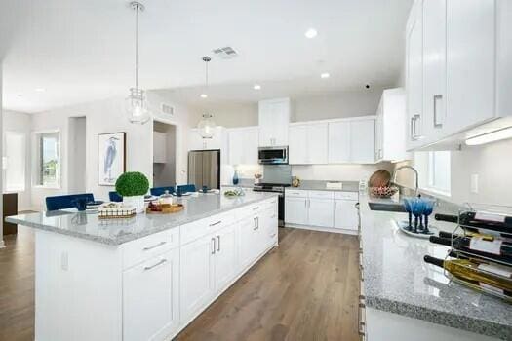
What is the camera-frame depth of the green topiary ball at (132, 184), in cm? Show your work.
Edges: (114, 184), (149, 184)
Actual span parallel to the image plane ≈ 28.0 cm
Span in pixels = 149 − 114 = 35 px
Focal length ≈ 240 px
Distance = focal length × actual span ÷ span in pixels = 240 × 28.0 ÷ 35 = 192.0 cm
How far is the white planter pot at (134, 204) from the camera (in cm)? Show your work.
Edges: (122, 203), (145, 203)
Actual span parallel to the image plane ≈ 18.8 cm
Span in pixels = 145 − 122 = 23 px
Distance = focal length × actual span ÷ span in pixels = 240 × 18.8 ÷ 23 = 196.2 cm
